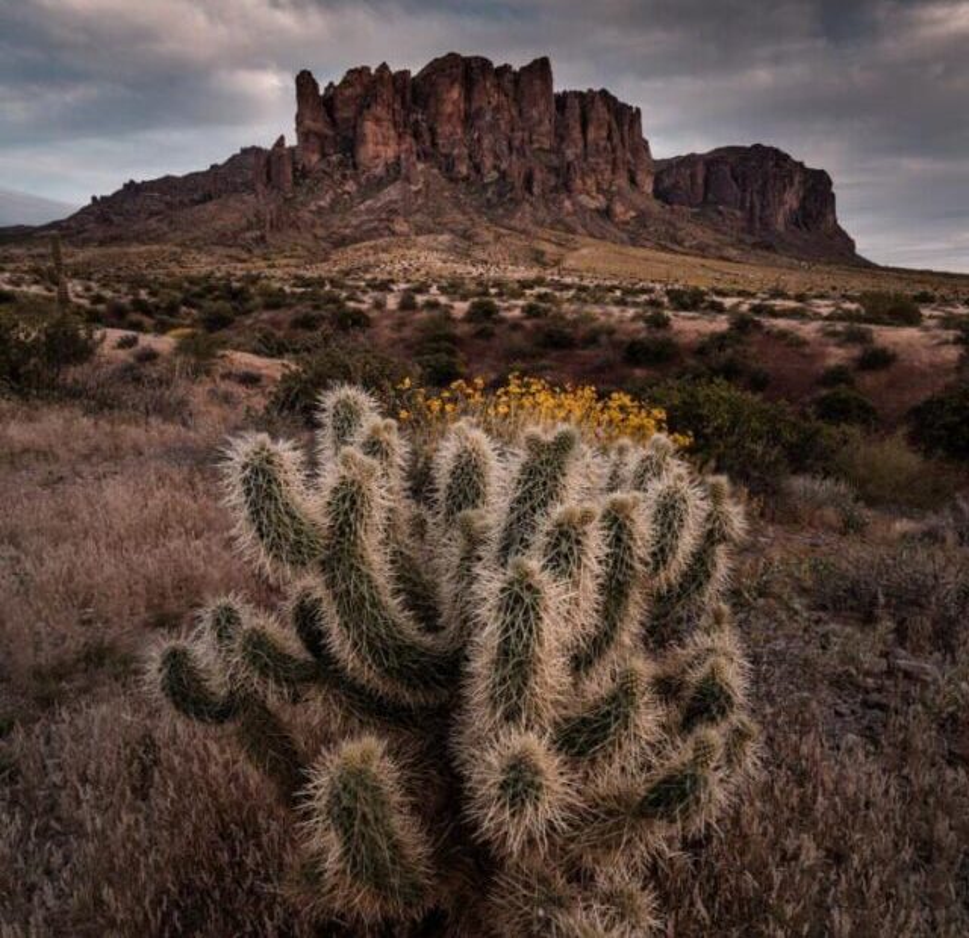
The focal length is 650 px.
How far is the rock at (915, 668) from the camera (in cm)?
384.2
